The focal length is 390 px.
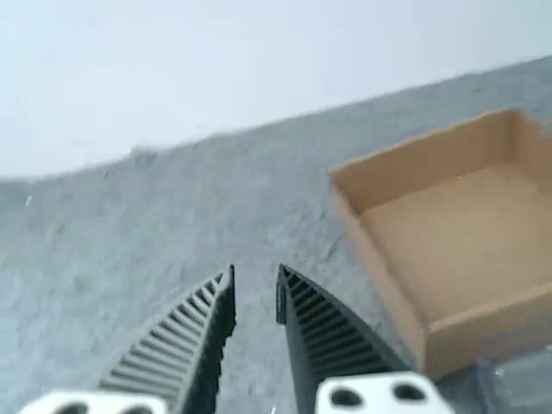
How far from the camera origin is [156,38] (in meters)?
0.44

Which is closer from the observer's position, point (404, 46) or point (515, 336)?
point (515, 336)

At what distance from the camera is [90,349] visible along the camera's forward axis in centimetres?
32.1

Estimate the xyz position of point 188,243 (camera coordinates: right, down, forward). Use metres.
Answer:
(-0.085, 0.033, 0.383)

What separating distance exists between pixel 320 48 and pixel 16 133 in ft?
1.34

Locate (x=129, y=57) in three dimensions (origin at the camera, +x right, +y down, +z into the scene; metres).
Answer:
(-0.168, -0.178, 0.453)

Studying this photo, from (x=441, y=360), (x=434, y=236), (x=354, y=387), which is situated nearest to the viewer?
(x=354, y=387)

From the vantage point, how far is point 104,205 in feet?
1.56

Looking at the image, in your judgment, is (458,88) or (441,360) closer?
(441,360)

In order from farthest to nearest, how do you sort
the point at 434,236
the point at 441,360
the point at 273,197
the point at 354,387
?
1. the point at 273,197
2. the point at 434,236
3. the point at 441,360
4. the point at 354,387

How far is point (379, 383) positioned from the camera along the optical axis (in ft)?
0.25

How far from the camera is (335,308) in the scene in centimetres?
10.4

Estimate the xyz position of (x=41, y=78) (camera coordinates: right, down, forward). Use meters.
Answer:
(-0.279, -0.159, 0.467)

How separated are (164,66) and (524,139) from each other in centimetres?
38.1

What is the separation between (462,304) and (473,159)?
13.6cm

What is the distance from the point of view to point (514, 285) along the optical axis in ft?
0.85

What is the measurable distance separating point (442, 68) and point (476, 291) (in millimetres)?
306

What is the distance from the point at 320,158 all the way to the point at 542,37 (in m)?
0.29

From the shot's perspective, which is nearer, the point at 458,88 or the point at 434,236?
the point at 434,236

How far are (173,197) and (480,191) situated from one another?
314mm

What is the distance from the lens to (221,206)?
41.1 cm

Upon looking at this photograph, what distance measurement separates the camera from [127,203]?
468 millimetres

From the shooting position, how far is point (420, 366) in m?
0.22
